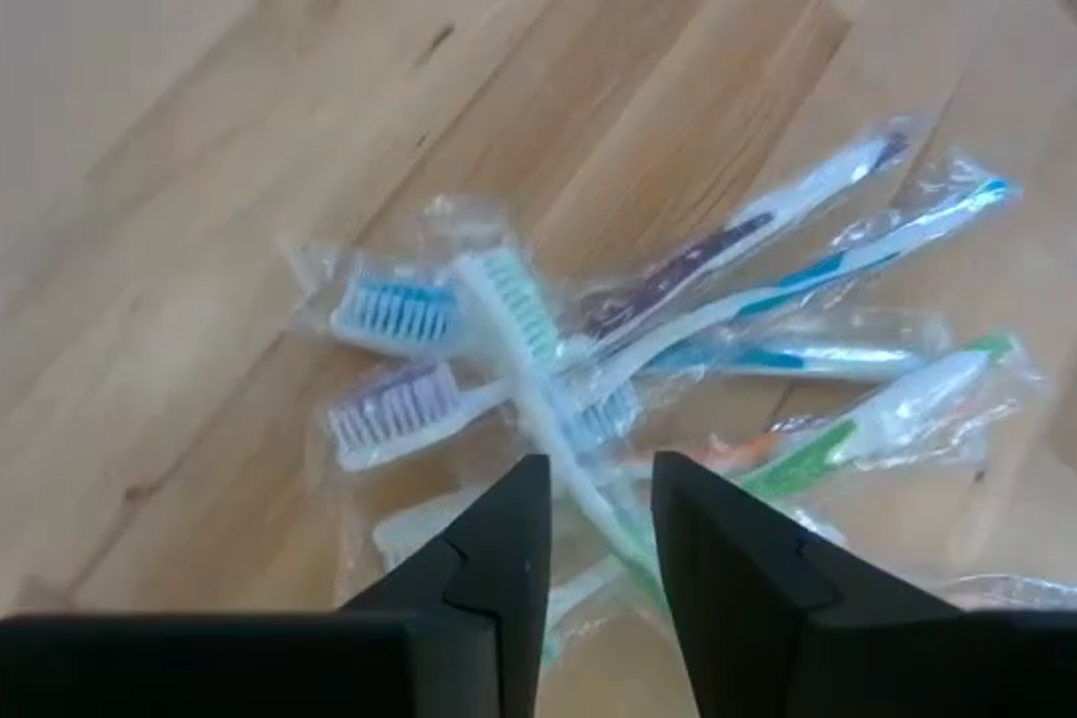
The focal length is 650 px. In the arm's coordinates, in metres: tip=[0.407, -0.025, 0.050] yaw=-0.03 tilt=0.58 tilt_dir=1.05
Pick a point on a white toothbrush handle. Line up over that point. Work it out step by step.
White toothbrush handle: pixel (565, 449)
Spot straight below the gripper: (520, 473)
Gap right in the picture ≈ 0.008 m
Gap up in the picture ≈ 0.006 m
Picture right, in the arm's axes = (cos(yaw), sin(yaw)) = (cos(-0.03), sin(-0.03)) = (1.000, -0.030)
Picture up, in the arm's axes = (-sin(yaw), cos(yaw)) = (0.030, 1.000)
Move = gap right · picture right + gap up · picture up = 0.008 · (1.000, -0.030) + 0.006 · (0.030, 1.000) = (0.008, 0.006) m
Target = tip + move = (0.407, -0.025) + (0.008, 0.006) = (0.415, -0.019) m
Length of the move = √(0.008² + 0.006²) = 0.010 m
Lined up before moving (within 0.02 m)? 0.010 < 0.02, so yes
